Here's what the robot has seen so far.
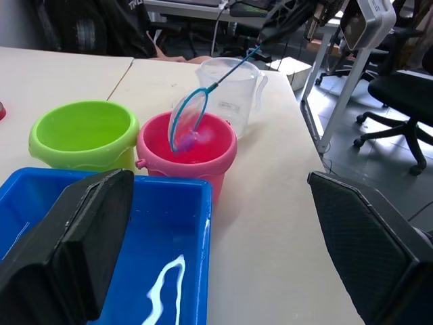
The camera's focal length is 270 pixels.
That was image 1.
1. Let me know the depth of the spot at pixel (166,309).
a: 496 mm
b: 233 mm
b
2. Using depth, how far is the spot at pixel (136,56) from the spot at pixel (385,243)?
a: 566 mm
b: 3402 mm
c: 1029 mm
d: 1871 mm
c
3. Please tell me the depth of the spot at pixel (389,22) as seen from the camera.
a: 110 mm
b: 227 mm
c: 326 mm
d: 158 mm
b
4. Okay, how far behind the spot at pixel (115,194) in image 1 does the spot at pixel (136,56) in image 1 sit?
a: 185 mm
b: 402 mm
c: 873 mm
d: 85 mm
c
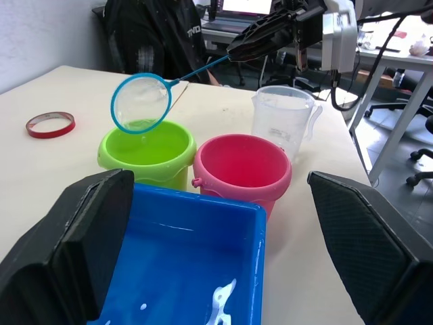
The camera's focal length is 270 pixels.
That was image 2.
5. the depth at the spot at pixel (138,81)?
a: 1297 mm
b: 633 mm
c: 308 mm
c
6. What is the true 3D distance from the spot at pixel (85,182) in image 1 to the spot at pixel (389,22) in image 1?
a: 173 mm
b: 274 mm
b
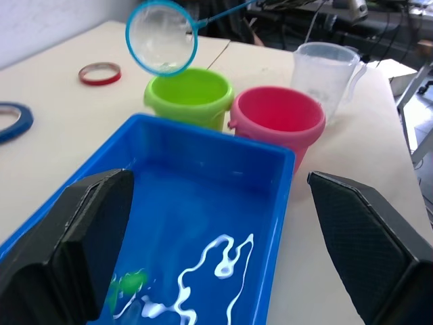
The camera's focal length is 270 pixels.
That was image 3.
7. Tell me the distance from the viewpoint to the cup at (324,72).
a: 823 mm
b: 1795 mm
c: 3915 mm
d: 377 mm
d
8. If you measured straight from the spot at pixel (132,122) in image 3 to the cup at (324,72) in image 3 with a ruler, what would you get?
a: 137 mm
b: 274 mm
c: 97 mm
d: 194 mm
b
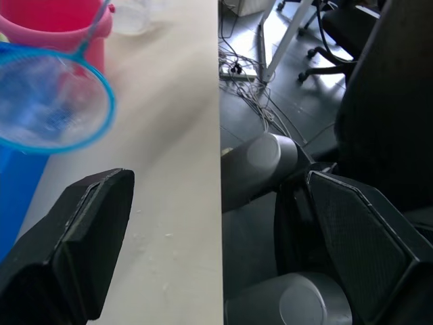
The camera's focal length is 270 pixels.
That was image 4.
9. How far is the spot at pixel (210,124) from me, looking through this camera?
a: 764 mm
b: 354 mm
b
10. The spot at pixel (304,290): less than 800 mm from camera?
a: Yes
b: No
a
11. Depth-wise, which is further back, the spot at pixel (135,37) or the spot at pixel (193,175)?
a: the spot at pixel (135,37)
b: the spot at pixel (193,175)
a
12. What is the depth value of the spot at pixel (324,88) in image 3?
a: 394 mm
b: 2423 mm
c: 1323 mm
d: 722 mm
a
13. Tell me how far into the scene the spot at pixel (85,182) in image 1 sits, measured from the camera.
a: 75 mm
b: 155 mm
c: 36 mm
a
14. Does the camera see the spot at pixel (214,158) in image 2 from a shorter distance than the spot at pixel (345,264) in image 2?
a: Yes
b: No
b
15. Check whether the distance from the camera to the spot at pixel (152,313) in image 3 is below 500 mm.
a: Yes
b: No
a
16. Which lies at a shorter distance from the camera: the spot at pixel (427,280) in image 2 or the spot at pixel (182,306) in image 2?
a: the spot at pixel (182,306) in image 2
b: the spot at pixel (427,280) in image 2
b
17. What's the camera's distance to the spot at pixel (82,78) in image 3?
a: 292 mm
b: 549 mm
b
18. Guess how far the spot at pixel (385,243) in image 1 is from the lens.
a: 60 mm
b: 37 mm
a
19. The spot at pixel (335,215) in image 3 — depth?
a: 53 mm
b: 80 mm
b
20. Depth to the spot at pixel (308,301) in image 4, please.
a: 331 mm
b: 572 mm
a
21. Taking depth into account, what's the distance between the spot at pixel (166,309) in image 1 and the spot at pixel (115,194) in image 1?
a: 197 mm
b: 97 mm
a
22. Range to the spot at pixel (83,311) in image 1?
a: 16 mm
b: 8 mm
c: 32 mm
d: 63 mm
d
